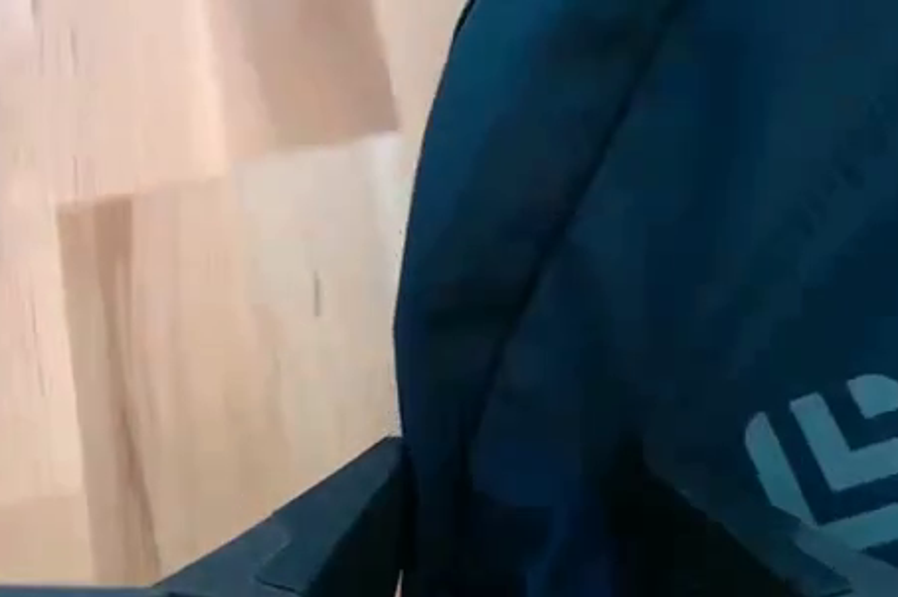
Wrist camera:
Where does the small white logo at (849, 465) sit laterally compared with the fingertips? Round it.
Right by 6 centimeters

